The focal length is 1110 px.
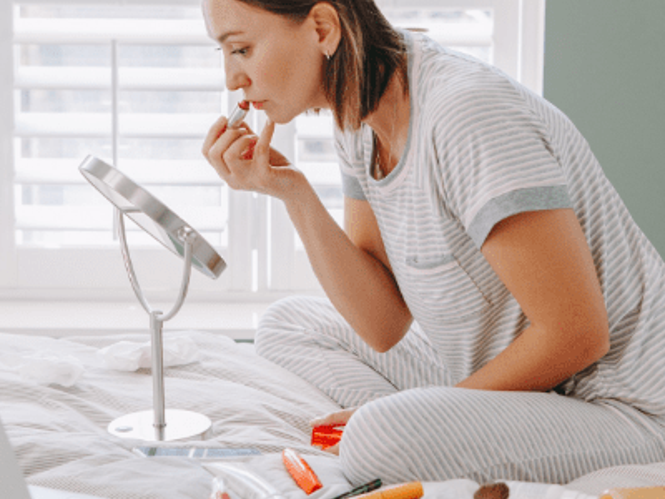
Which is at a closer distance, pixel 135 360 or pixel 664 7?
pixel 135 360

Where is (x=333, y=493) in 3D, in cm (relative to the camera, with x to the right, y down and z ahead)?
(0, 23, 106)

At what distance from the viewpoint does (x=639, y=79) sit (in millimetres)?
2219

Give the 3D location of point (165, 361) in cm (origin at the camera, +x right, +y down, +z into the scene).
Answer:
(-23, 16, 159)

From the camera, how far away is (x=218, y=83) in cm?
236

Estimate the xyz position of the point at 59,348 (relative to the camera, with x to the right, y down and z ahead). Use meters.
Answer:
(-0.40, 0.14, 1.66)

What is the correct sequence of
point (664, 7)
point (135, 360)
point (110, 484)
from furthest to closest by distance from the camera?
point (664, 7), point (135, 360), point (110, 484)

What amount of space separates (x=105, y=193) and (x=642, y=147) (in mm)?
1301

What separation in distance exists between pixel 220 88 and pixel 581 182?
1242mm

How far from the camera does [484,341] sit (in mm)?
1368

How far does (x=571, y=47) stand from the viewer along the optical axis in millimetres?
2227

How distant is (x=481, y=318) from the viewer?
134cm

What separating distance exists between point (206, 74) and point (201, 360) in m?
0.92

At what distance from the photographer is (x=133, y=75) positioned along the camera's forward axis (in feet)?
7.84

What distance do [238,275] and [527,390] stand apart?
133 cm

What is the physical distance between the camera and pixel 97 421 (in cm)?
137

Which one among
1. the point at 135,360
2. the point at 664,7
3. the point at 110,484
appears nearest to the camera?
the point at 110,484

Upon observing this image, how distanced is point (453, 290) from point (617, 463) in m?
0.29

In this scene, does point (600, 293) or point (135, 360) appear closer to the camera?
point (600, 293)

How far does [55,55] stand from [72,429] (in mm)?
1371

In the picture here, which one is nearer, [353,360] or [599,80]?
[353,360]

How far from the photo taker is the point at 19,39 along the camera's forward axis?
8.00 feet

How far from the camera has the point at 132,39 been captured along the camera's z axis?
2380 millimetres
